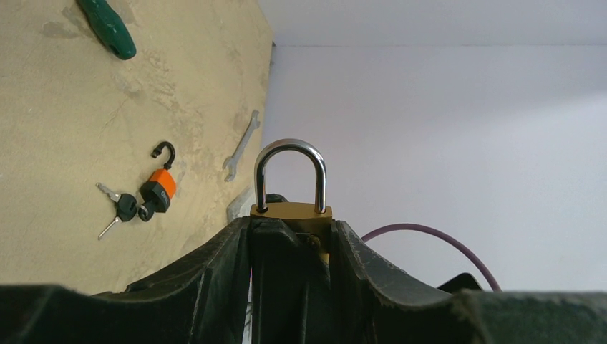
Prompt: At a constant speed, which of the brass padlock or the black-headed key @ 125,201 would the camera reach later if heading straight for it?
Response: The black-headed key.

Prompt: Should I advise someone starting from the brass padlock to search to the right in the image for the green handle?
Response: No.

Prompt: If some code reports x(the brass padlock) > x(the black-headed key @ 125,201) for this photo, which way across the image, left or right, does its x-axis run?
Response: Right.

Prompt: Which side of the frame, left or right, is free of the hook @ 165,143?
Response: Right.

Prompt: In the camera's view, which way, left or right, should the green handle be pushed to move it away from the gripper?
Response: Left.

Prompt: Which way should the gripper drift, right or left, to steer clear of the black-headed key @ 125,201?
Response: Right.

